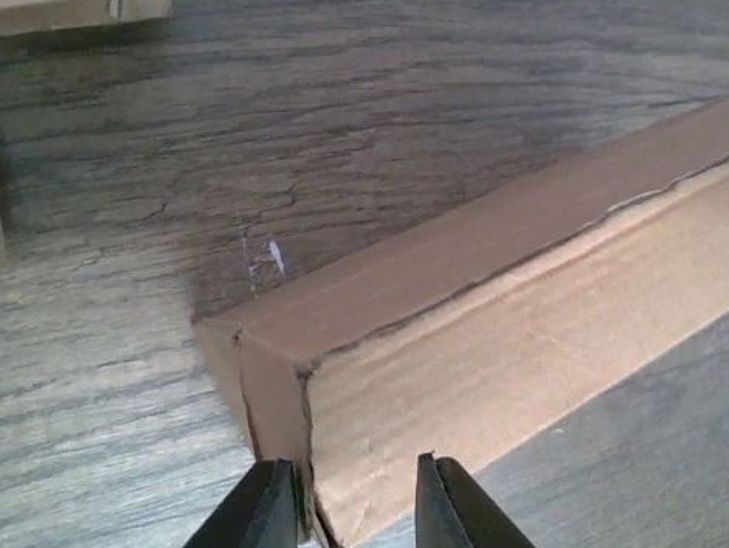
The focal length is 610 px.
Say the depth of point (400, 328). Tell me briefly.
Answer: From the viewpoint of this photo, point (400, 328) is 11.7cm away.
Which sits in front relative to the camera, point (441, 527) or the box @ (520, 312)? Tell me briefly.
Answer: Of the box @ (520, 312) and point (441, 527), the one nearer the lens is point (441, 527).
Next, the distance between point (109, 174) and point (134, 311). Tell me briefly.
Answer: Point (109, 174) and point (134, 311) sit about 4.6cm from each other.
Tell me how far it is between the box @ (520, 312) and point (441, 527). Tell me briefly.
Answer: The distance from the box @ (520, 312) to point (441, 527) is 7.6cm.
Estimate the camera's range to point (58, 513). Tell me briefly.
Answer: From the viewpoint of this photo, point (58, 513) is 19.1cm away.
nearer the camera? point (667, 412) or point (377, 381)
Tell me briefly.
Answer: Checking point (667, 412) against point (377, 381), the one with less depth is point (377, 381).
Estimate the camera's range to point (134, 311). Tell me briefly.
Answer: The depth of point (134, 311) is 20.0cm.
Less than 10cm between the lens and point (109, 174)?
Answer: No.
